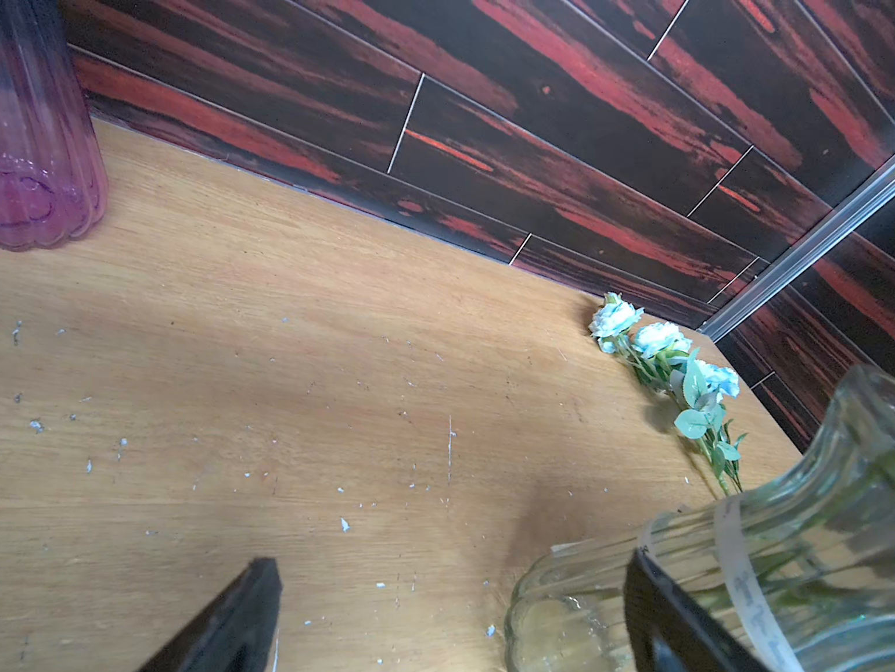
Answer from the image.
Q: Is the vase at x=876, y=558 sitting left or right of the fingertips?
A: right
Q: What is the distance between the camera and the vase at x=876, y=558? Report lengths in inches. Round it. Write numbers in words.
A: five inches
